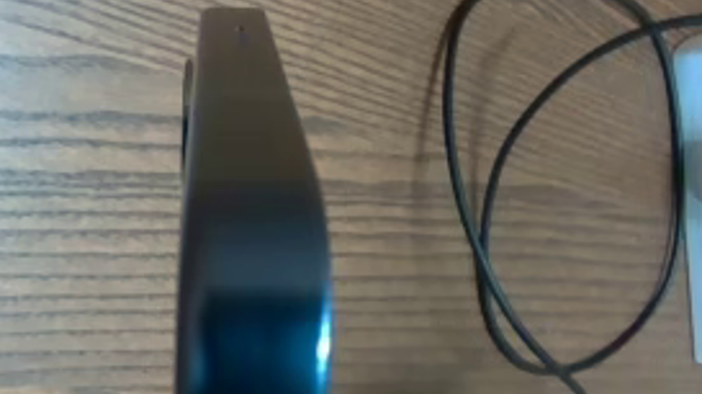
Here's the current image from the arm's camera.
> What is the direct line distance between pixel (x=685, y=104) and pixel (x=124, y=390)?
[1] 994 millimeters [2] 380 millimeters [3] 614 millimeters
[2]
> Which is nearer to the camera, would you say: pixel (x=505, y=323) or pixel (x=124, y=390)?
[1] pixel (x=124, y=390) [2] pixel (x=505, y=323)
[1]
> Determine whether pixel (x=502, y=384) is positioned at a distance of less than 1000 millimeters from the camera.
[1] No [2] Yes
[2]
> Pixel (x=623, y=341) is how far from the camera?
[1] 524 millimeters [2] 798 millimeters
[1]
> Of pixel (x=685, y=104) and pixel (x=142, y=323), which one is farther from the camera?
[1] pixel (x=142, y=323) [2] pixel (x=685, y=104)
[2]
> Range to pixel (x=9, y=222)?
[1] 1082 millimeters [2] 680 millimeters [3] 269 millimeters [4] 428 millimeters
[3]
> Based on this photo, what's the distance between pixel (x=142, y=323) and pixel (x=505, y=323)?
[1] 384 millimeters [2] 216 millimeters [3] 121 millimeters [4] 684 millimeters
[2]
